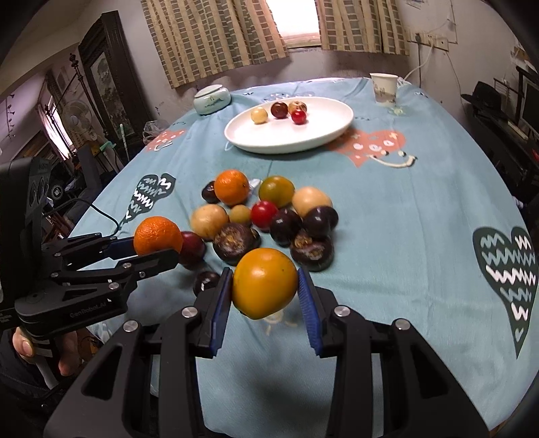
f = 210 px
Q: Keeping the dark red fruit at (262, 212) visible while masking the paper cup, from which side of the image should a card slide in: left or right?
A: right
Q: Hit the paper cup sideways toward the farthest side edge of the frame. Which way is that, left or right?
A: left
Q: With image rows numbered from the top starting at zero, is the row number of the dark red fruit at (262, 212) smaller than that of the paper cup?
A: no
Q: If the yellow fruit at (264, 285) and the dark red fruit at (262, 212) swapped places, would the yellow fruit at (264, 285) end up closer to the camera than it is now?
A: no
